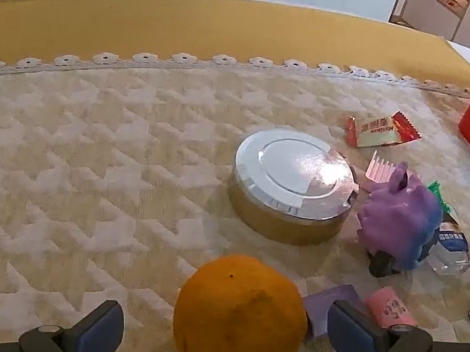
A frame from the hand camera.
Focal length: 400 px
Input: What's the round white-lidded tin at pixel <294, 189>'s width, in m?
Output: 0.069
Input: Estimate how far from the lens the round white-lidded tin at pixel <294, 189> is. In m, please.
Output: 0.216
